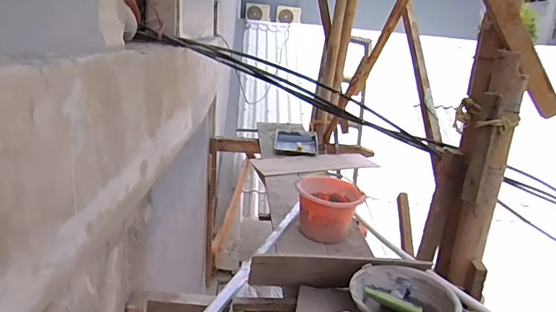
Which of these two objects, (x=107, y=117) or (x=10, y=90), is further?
(x=107, y=117)

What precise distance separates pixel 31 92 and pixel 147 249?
940 mm

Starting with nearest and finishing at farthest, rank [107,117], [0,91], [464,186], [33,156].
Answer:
1. [0,91]
2. [33,156]
3. [107,117]
4. [464,186]

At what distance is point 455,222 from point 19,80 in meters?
1.084

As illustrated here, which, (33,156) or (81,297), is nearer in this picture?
(33,156)

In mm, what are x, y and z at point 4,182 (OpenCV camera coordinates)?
(-372, 36, 569)

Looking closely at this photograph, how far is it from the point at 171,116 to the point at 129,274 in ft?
1.699

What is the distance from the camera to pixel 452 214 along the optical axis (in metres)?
1.182

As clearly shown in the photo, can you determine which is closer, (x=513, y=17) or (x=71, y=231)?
(x=71, y=231)

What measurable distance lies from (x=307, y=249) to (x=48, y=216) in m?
1.102

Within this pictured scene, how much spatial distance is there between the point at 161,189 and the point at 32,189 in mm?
861

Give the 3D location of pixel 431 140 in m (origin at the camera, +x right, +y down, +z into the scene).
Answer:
(0.617, -0.064, 1.674)

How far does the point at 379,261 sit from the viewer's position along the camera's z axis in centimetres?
114.2

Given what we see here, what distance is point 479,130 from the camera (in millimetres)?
1058

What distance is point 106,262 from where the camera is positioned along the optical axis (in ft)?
3.556

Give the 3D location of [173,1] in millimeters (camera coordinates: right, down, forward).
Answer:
(-382, -568, 1532)

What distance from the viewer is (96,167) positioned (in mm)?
853

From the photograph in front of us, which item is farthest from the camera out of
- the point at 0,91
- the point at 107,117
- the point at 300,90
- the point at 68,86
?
the point at 300,90

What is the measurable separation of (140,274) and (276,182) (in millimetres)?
1024

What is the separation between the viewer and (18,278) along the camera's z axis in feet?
2.015

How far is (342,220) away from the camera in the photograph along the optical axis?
165.3 centimetres

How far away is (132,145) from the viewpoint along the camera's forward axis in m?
1.056

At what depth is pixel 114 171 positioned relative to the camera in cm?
93.8
